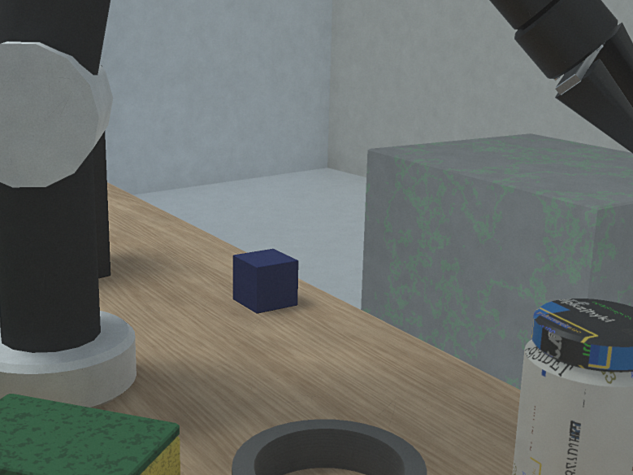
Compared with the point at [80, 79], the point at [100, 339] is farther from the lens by 8 cm.
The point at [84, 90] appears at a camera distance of 49 cm.
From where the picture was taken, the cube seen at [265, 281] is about 71 cm away.
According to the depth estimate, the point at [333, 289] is 295 cm from the camera.
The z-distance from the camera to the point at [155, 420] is 45 cm.
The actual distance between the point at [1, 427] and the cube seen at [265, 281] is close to 30 cm.
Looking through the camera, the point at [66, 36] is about 49 cm away.
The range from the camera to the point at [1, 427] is 44 cm.
